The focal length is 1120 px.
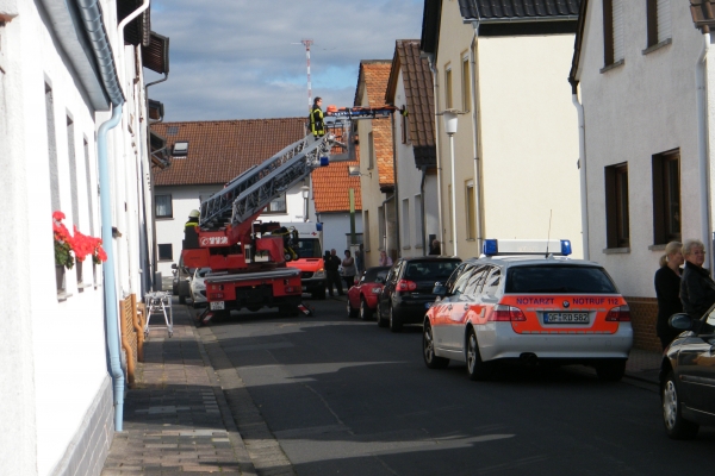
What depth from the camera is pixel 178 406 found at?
12.1 meters

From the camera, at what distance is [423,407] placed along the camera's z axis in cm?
1161

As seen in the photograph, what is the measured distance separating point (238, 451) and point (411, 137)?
26.4 metres

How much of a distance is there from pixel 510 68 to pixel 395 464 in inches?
764

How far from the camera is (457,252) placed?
29750 mm

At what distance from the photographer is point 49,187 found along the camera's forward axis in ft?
19.9

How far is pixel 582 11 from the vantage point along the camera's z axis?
19953 mm

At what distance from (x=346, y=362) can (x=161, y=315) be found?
54.1ft

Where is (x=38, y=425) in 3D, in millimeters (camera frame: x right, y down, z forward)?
(-1463, 861, 5133)

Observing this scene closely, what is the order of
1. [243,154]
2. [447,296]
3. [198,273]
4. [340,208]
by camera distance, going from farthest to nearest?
[243,154]
[340,208]
[198,273]
[447,296]

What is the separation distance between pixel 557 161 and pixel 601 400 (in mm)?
15930

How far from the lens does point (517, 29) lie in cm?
2662

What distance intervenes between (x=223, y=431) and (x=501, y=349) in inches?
159

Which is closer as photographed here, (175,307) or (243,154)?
(175,307)

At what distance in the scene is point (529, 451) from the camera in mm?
8773

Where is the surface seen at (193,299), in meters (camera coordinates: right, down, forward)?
(-5.12, 1.92, 34.97)

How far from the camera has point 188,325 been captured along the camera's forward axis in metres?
28.3

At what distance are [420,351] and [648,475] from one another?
10.7 metres

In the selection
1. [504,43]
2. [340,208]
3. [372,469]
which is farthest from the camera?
[340,208]

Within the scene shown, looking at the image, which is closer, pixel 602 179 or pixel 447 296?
pixel 447 296

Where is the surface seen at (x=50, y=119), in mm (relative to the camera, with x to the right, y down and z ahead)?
(-1890, -730, 6887)

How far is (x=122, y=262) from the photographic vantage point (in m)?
16.4

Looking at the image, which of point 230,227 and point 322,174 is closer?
point 230,227
